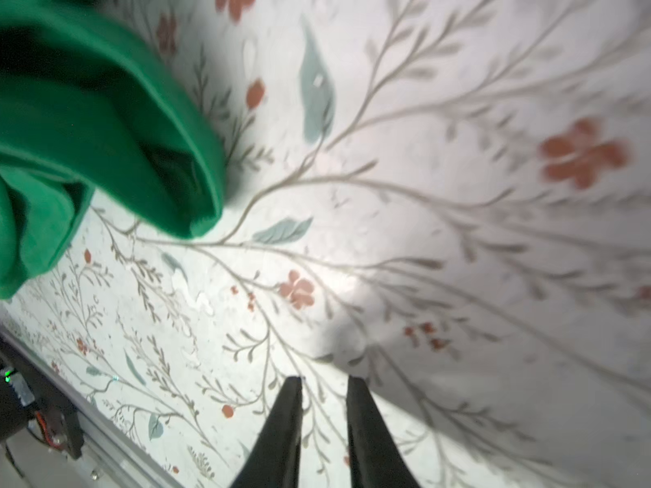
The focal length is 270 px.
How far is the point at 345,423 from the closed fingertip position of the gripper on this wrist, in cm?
2.8

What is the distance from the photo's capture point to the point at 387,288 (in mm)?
89

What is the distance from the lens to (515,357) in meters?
0.077

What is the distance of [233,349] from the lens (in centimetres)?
13.4

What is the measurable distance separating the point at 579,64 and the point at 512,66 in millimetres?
12

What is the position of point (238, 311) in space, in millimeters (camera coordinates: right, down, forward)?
(-40, 29, 125)

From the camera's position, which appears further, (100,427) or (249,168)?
(100,427)

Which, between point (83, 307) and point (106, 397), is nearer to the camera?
point (83, 307)

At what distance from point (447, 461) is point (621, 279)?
0.247ft

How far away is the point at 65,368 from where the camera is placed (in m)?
0.265

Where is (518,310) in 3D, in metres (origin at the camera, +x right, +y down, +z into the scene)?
(0.051, 0.017, 0.073)

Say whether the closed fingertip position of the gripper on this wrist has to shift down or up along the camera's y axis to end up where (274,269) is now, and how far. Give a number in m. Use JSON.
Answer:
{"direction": "up", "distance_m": 0.039}

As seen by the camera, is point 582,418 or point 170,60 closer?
point 582,418

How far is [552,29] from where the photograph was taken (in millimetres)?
56

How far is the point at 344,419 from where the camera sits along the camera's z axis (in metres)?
0.113

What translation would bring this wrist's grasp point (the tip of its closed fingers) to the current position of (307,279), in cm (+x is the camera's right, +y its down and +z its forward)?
(-0.6, -3.6, 0.7)

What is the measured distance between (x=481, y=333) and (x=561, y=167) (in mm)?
45

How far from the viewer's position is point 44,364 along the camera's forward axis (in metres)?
0.293

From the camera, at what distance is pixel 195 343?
0.487 feet

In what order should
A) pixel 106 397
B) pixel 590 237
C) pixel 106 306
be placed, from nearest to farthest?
1. pixel 590 237
2. pixel 106 306
3. pixel 106 397

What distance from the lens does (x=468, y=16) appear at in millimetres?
61

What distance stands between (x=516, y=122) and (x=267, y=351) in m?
0.118

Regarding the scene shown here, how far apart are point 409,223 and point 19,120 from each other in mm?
128

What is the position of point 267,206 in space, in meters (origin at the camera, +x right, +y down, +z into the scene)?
(-0.022, -0.013, 0.102)

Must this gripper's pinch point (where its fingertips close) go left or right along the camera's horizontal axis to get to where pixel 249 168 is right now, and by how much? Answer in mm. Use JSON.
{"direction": "left", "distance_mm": 27}

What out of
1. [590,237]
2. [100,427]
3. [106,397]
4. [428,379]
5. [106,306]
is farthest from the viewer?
[100,427]

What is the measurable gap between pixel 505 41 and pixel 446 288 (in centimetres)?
5.8
